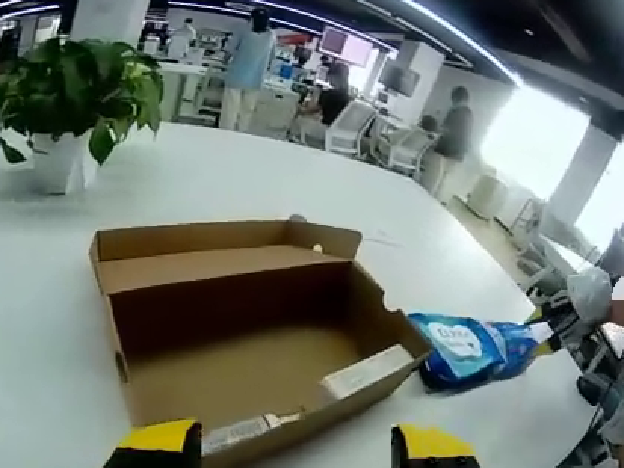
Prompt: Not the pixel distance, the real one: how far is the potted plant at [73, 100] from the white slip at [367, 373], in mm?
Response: 532 mm.

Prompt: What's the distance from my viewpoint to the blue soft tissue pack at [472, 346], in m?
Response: 0.417 m.

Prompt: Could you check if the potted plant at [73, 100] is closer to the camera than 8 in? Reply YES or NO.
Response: NO.

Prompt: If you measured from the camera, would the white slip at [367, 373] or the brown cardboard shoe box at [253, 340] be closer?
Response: The white slip.

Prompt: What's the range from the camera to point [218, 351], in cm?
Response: 31.5 cm.

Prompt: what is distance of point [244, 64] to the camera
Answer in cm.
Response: 235.2 cm.

